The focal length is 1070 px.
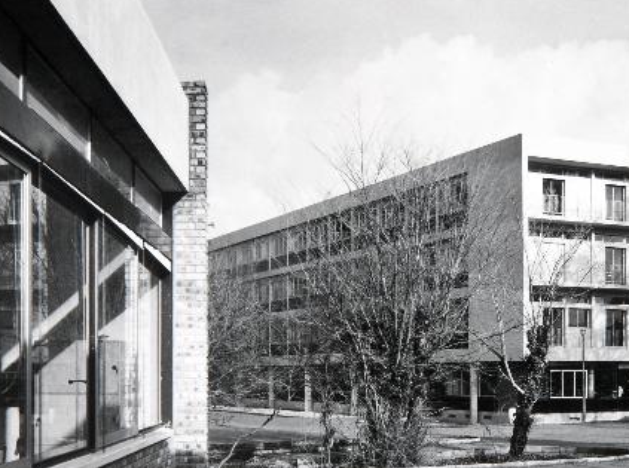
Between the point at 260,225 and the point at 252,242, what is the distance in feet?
4.36

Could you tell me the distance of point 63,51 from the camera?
619 centimetres

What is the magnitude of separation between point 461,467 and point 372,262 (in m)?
4.35

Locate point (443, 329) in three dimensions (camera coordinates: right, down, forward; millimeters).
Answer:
(2519, 1853, 20660)

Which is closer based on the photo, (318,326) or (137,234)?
(137,234)

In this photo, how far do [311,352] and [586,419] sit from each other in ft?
80.3

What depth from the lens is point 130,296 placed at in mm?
8825

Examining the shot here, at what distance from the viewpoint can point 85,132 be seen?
292 inches

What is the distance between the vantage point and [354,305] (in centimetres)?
2052

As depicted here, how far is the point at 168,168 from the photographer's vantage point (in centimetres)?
937

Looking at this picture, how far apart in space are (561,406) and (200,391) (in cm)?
3646

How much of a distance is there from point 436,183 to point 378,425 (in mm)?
6094

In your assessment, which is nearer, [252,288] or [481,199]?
[481,199]

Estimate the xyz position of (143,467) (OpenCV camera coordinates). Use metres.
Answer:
(-1.36, 1.86, 8.60)

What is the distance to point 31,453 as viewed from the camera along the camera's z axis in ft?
18.8

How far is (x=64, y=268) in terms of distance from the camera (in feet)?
21.8

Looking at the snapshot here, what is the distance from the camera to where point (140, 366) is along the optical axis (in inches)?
368

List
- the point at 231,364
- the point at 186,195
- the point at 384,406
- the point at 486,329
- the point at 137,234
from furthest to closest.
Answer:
the point at 486,329 → the point at 231,364 → the point at 384,406 → the point at 186,195 → the point at 137,234

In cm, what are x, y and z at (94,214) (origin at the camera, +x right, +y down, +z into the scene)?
(-151, -13, 740)

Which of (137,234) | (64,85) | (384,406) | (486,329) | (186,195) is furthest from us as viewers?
(486,329)

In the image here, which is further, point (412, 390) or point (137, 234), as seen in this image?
point (412, 390)

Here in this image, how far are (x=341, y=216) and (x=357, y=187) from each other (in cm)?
83

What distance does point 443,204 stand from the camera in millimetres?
23436
